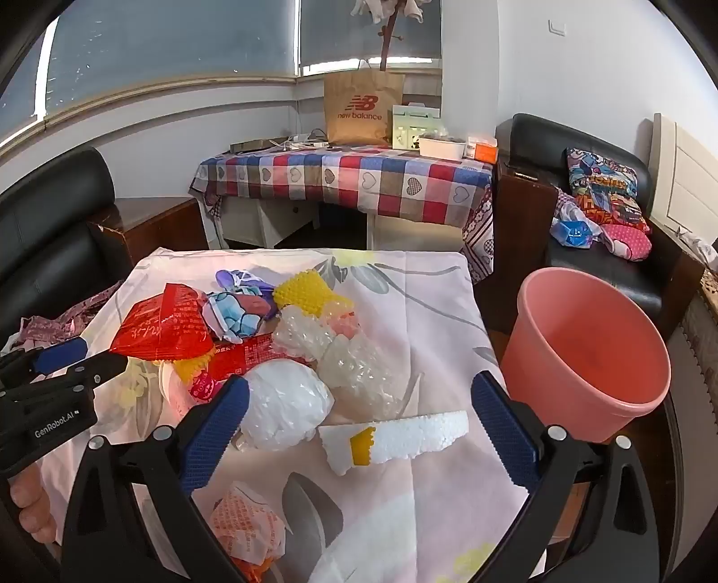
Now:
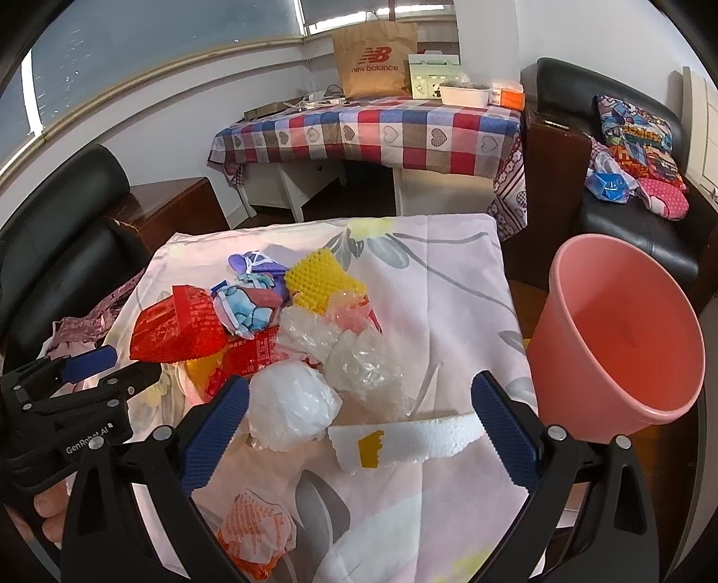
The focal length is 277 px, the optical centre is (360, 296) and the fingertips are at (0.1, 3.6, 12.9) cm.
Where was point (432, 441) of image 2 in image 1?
[423, 436]
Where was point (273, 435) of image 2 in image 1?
[266, 430]
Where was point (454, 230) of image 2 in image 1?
[430, 263]
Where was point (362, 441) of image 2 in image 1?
[354, 438]
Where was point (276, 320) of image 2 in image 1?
[263, 329]
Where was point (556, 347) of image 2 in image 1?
[527, 361]
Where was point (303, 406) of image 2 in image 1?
[299, 398]
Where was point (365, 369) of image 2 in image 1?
[359, 366]
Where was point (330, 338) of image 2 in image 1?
[326, 338]
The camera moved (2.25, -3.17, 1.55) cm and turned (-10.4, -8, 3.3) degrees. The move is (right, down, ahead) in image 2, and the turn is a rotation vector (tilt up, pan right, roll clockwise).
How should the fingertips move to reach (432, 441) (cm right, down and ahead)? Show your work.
Same point in image 1: (423, 436)
Lens distortion: large, but it mostly cancels out here
Without the rotation = (423, 436) rotated by (10.4, 8, -3.3) degrees = (466, 377)
Parallax in y = 377 - 441 = -64 px
Pixels from centre = 377 - 296 = 81 px
Depth = (focal length * move down - pixels from centre * move ahead) / parallax = (277 * (-3.17) - 81 * 1.55) / (-64) = (-878.09 - 125.55) / (-64) = -1003.64 / (-64) = 15.7 cm
Right of the camera: about 4.7 cm
Down from the camera: about 9.5 cm
Offset = (right, down, depth) - fingertips = (4.7, 9.5, 15.7) - (0.1, 3.6, 12.9) = (4.6, 5.9, 2.8) cm
Would the fingertips close on that exact spot? no
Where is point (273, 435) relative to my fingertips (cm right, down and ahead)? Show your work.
Same point in image 1: (266, 430)
Lens distortion: large, but it mostly cancels out here
Without the rotation = (266, 430) rotated by (10.4, 8, -3.3) degrees = (318, 373)
Parallax in y = 373 - 435 = -62 px
Pixels from centre = 373 - 296 = 77 px
Depth = (focal length * move down - pixels from centre * move ahead) / parallax = (277 * (-3.17) - 77 * 1.55) / (-62) = (-878.09 - 119.35) / (-62) = -997.44 / (-62) = 16.1 cm
Right of the camera: about -5.7 cm
Down from the camera: about 9.3 cm
Offset = (right, down, depth) - fingertips = (-5.7, 9.3, 16.1) - (0.1, 3.6, 12.9) = (-5.8, 5.7, 3.2) cm
Would the fingertips close on that exact spot? no
